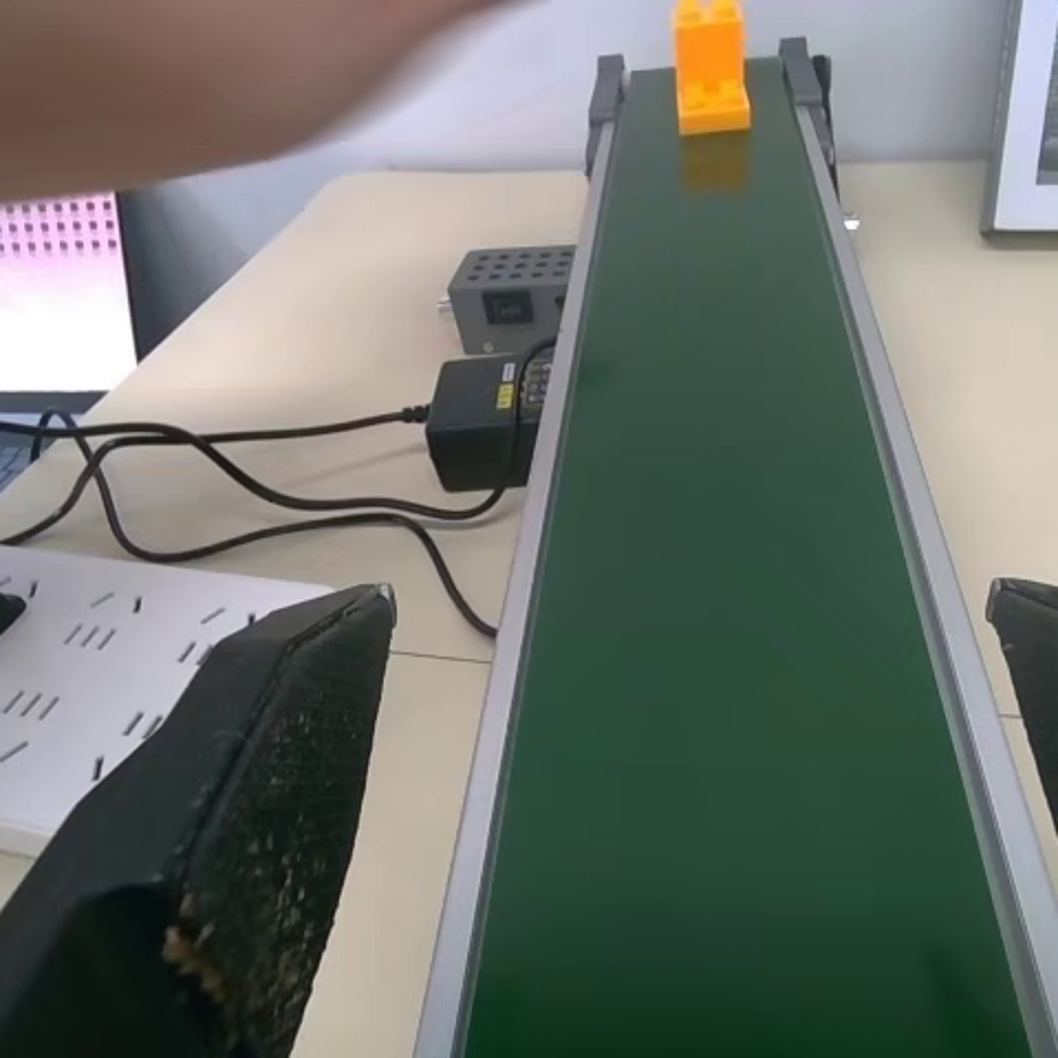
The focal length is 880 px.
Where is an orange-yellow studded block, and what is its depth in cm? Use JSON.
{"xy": [713, 98], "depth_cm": 39.9}
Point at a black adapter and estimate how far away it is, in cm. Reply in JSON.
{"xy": [486, 408], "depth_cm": 32.6}
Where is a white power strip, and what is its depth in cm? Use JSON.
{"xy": [27, 715], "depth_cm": 24.4}
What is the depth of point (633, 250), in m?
0.314
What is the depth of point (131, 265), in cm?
70.5
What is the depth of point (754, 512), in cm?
20.3
